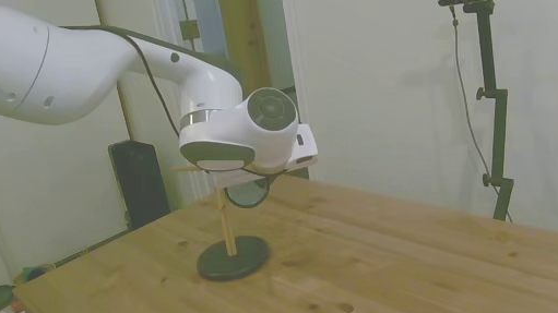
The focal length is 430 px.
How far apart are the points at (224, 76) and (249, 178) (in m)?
0.221
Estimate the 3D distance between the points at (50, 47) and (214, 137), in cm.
23.3
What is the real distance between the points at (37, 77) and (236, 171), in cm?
36.4
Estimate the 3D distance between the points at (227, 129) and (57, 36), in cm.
23.5
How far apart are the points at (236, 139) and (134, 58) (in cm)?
17.1
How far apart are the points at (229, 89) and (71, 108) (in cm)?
23.3
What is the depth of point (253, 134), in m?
0.611
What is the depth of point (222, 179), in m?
0.757
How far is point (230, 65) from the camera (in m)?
0.680
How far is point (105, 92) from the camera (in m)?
0.500
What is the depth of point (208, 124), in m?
0.616
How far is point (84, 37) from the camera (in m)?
0.492
